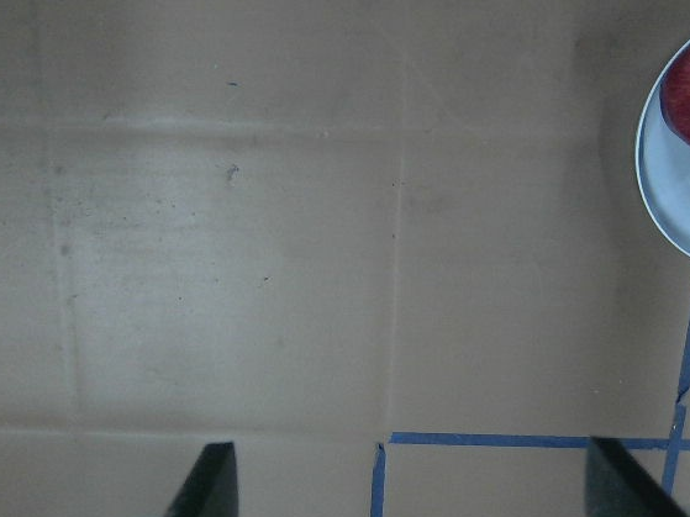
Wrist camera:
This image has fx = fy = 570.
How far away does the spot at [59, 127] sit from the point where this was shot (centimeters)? The spot at [59, 127] sits about 41.2 cm away.
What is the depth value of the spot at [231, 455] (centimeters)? Looks like 14.5 cm.
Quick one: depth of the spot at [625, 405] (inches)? The spot at [625, 405] sits about 17.6 in away.
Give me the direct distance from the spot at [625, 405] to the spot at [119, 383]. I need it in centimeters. Around 39.7 cm.
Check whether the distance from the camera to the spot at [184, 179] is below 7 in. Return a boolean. false
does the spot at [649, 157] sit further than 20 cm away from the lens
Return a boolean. true
